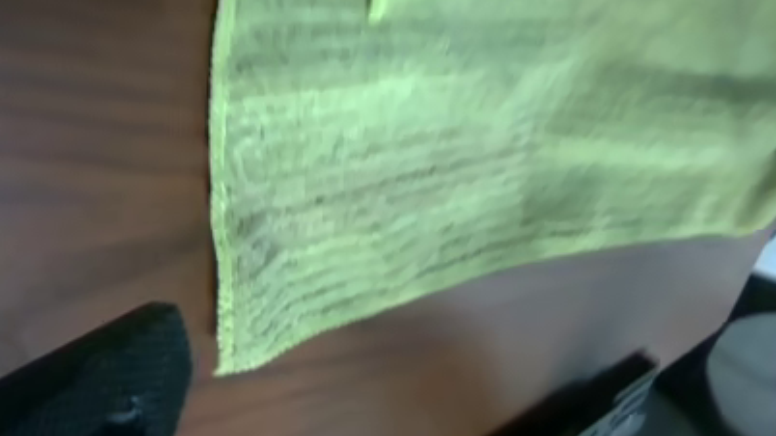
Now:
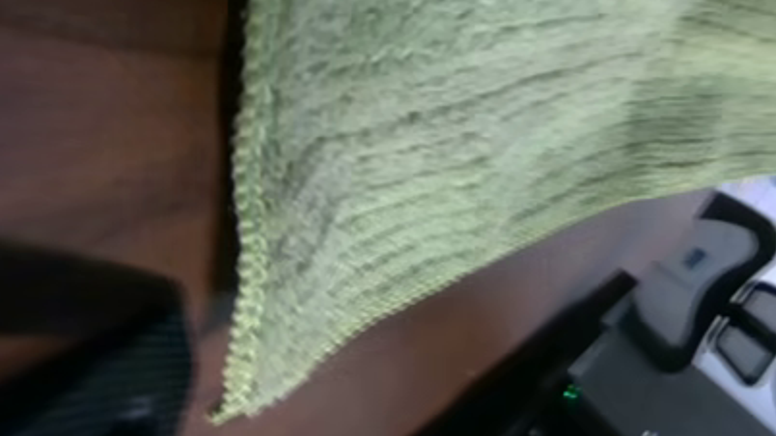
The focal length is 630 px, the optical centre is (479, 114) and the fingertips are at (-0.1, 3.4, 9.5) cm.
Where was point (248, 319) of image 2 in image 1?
[225, 303]
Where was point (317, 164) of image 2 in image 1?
[261, 225]
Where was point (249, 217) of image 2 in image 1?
[220, 245]
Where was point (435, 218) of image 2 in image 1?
[355, 265]
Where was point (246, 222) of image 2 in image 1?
[219, 248]
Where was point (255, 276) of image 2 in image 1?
[226, 279]
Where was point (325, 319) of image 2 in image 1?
[284, 323]
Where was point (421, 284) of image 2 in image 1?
[354, 311]
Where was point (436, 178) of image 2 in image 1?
[347, 237]
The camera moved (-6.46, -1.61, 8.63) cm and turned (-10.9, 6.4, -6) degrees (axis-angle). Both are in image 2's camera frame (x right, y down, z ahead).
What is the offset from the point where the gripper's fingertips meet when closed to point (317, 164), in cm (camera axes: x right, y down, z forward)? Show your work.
Match in image 1: (261, 225)
Lens distortion: small
Without the rotation = (261, 225) rotated by (10.9, -6.4, 6) degrees = (177, 79)
Shift in x = 177 - 317 = -140 px
Pixels from centre = 177 - 479 = -302 px
Depth = (focal length × move right - pixels from centre × move ahead) / shift = (630 × (-6.46) - (-302) × 8.63) / (-140) = (-4069.8 - (-2606.26)) / (-140) = -1463.54 / (-140) = 10.5 cm
Right of the camera = (x - centre x) × depth / focal length = (317 - 479) × 10.5 / 630 = -2.7 cm
Down from the camera = (y - centre y) × depth / focal length = (164 - 114) × 10.5 / 630 = 0.8 cm
Offset = (right, down, depth) - fingertips = (-2.7, 0.8, 10.5) - (-0.1, 3.4, 9.5) = (-2.6, -2.6, 1.0) cm
Between the fingers? no
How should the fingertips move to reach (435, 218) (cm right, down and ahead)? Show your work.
Match in image 1: (355, 265)
Lens distortion: small
Without the rotation = (355, 265) rotated by (10.9, -6.4, 6) degrees = (275, 128)
Shift in x = 275 - 435 = -160 px
Pixels from centre = 275 - 479 = -204 px
Depth = (focal length × move right - pixels from centre × move ahead) / shift = (630 × (-6.46) - (-204) × 8.63) / (-160) = (-4069.8 - (-1760.52)) / (-160) = -2309.28 / (-160) = 14.4 cm
Right of the camera = (x - centre x) × depth / focal length = (435 - 479) × 14.4 / 630 = -1.0 cm
Down from the camera = (y - centre y) × depth / focal length = (218 - 114) × 14.4 / 630 = 2.4 cm
Offset = (right, down, depth) - fingertips = (-1.0, 2.4, 14.4) - (-0.1, 3.4, 9.5) = (-0.9, -1.0, 4.9) cm
Between the fingers? no
